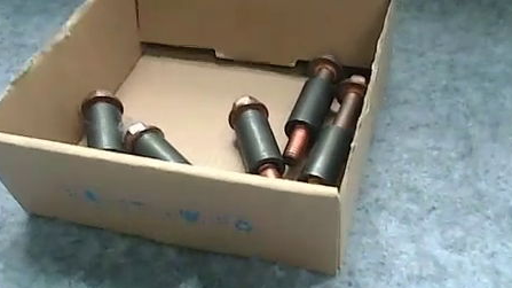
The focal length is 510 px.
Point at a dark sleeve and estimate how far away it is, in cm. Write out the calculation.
Location: (260, 147)
Opposite edges: (237, 144), (272, 132)
Size in the image = sqrt((272 - 237)^2 + (144 - 132)^2) = 37 px
Real size: about 1.8 cm
Depth = focal length * real size / size in the image = 510 * 1.8 / 37 = 24.8 cm
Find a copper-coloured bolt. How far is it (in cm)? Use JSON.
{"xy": [245, 110], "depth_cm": 25.6}
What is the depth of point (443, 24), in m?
0.326
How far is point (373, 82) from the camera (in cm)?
22.2
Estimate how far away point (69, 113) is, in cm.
25.9
